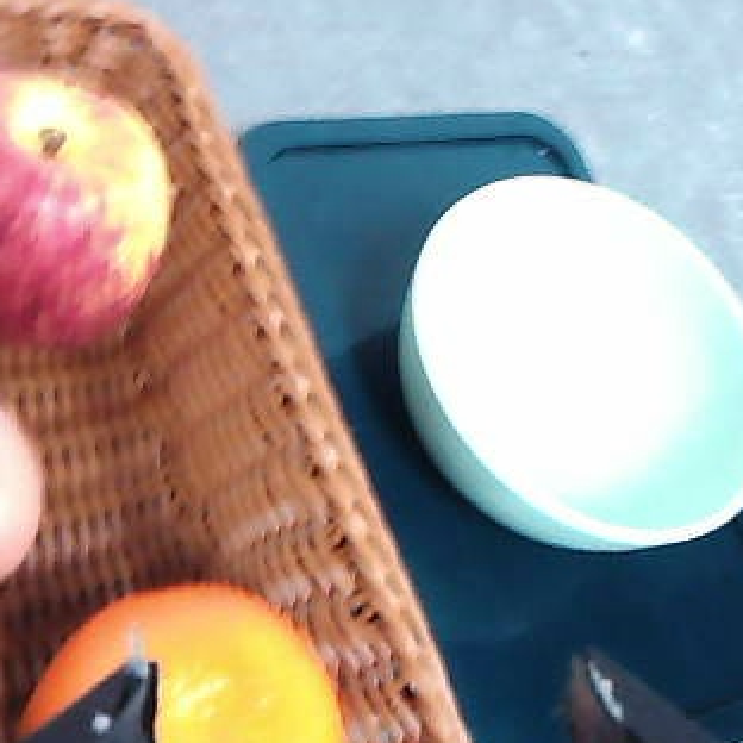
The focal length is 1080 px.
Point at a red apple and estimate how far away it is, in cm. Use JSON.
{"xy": [39, 179], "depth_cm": 28.3}
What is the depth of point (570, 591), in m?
0.390
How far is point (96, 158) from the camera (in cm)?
29.4
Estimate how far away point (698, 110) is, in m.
0.544
